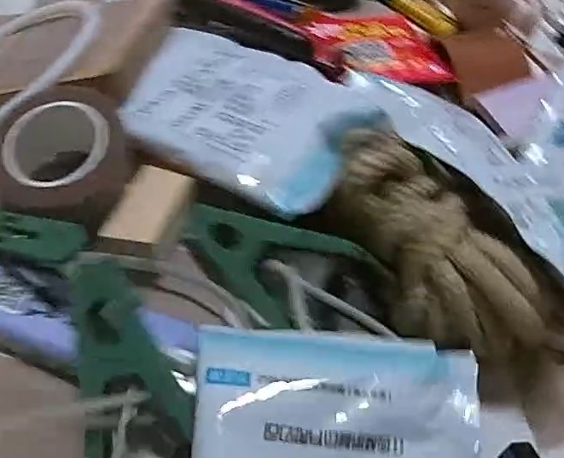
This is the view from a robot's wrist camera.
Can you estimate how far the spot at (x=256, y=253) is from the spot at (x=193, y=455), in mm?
62 mm
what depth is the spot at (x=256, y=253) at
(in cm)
14.5 cm
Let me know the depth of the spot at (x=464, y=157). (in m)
0.141 m
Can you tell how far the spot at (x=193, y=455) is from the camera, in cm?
9.7 cm
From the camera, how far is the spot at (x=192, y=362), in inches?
4.6 in
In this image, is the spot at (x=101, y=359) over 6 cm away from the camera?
yes
